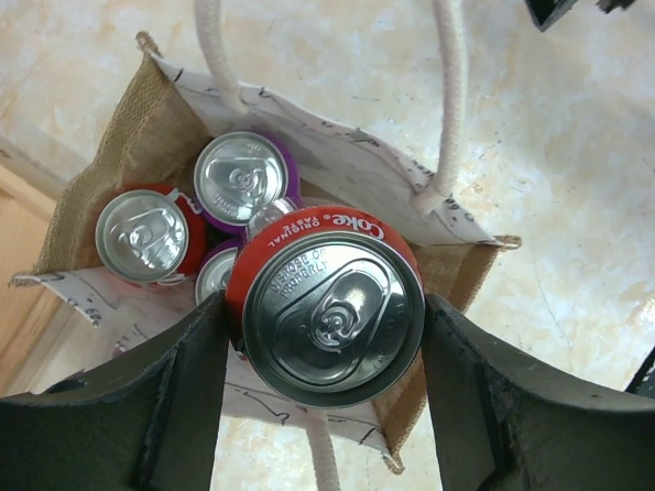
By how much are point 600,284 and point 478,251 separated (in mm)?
211

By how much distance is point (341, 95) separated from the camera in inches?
14.23

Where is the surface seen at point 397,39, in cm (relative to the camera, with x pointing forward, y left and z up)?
(36.1, -5.9, 17.3)

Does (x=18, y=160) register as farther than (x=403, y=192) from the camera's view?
Yes

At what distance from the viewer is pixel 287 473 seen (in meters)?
0.369

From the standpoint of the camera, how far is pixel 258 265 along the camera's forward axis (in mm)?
127

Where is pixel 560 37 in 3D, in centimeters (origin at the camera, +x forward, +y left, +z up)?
(36.4, -19.8, 17.6)

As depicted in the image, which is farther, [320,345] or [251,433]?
[251,433]

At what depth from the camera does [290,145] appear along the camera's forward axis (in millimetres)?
287

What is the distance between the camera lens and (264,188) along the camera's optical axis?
0.250 m

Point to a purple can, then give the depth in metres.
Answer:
(243, 178), 0.248 metres

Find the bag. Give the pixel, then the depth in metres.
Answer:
(117, 151), 0.223 metres

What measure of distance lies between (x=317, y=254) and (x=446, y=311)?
0.041m

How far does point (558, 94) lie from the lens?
36.5 cm

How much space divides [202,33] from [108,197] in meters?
0.116

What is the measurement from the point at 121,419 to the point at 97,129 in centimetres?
35.6

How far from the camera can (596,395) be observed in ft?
0.219

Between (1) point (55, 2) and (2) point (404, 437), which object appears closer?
(2) point (404, 437)

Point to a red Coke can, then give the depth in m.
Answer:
[334, 316], 0.127 m

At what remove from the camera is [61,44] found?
35.5cm
